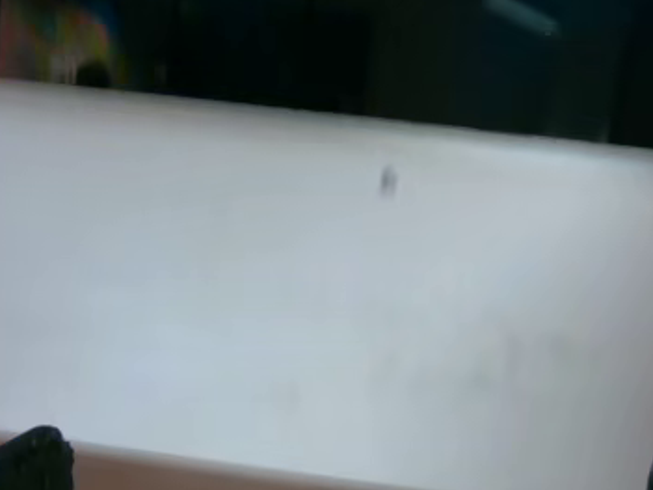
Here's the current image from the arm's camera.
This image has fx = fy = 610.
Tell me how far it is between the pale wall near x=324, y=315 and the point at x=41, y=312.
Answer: 31.2 cm.
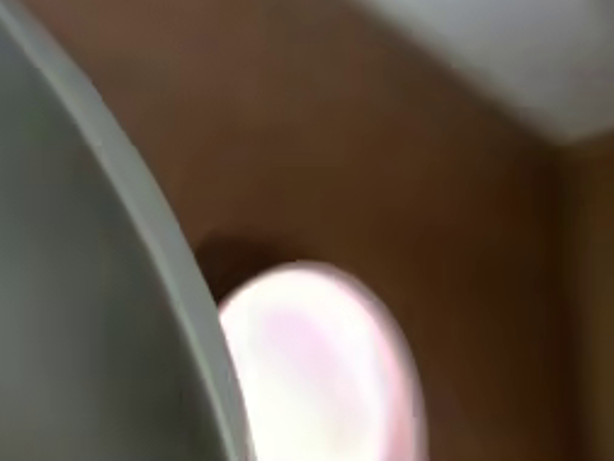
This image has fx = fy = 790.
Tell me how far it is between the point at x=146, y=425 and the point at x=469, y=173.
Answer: 59.2 cm.
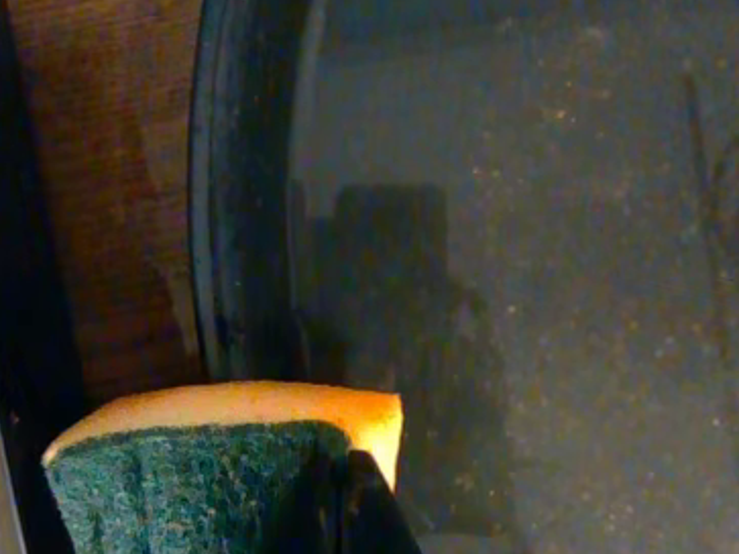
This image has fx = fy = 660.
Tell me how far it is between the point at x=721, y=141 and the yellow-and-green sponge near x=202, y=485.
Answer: 11.5 cm.
